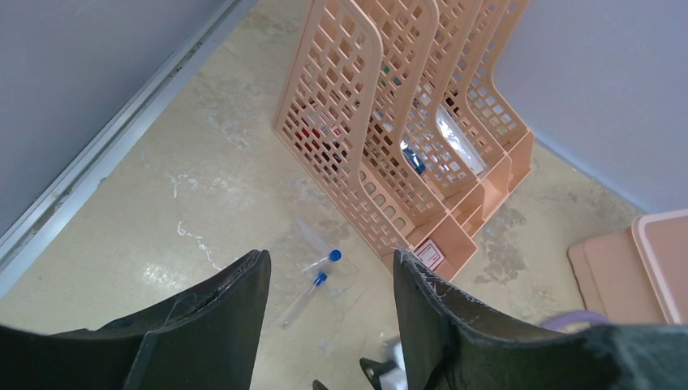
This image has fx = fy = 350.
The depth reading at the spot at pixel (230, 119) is 49.8 centimetres.
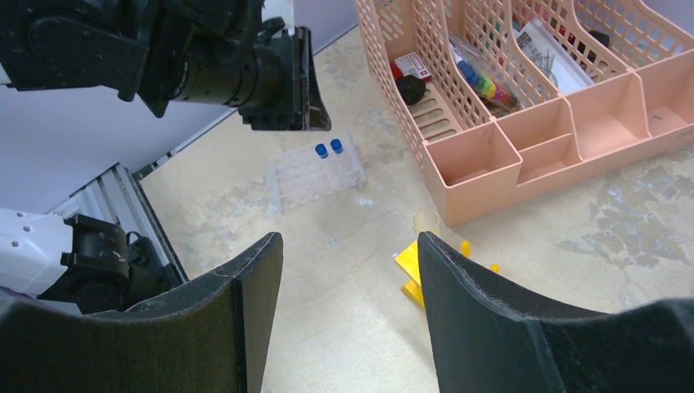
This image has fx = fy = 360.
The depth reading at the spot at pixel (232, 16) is 23.4 centimetres.
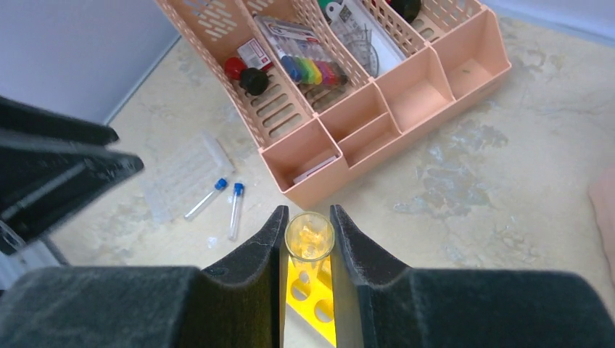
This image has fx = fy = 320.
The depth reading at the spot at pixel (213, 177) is 49.6 centimetres.
